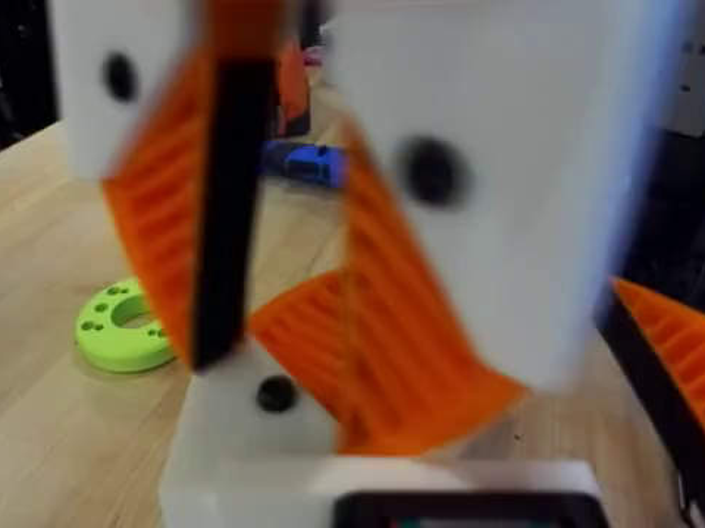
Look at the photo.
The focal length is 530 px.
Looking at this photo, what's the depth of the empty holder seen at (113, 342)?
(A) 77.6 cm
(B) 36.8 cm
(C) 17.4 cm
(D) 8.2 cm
B
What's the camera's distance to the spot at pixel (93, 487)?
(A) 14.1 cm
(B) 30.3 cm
B
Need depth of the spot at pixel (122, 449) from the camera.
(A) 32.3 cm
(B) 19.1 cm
A
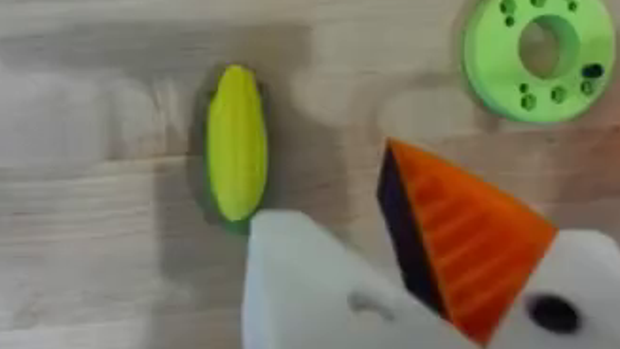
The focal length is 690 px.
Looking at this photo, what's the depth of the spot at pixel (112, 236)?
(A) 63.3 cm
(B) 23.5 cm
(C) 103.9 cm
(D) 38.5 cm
D
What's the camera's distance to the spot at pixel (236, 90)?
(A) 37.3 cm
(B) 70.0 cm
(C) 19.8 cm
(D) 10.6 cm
A
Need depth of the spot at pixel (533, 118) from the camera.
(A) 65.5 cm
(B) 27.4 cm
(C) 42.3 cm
C
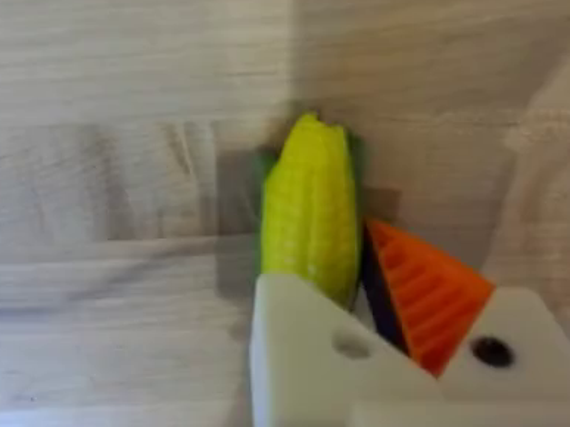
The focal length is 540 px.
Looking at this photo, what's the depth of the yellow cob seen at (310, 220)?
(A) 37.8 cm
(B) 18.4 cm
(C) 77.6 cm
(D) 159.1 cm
B
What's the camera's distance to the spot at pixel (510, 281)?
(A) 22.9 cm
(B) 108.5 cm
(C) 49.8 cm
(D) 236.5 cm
A
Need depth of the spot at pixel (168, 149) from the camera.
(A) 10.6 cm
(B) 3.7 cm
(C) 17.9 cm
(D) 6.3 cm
C
